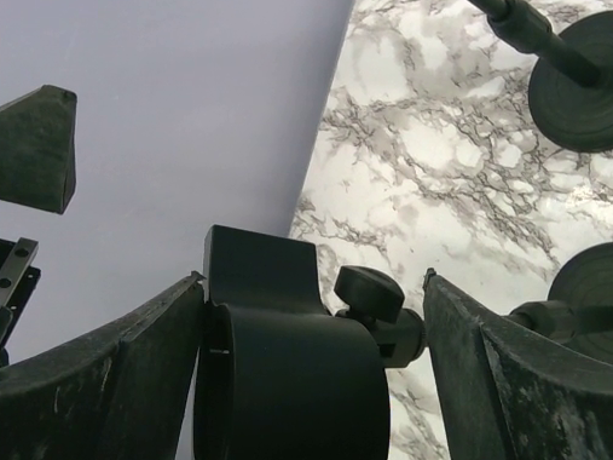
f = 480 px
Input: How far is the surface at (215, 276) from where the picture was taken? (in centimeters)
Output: Roughly 15.8 centimeters
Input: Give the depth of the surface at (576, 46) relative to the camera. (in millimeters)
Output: Roughly 362 millimeters
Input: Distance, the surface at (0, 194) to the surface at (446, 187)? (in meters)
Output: Roughly 0.373 meters
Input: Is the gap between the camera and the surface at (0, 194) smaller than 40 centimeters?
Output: Yes
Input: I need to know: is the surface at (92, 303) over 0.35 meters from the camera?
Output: Yes
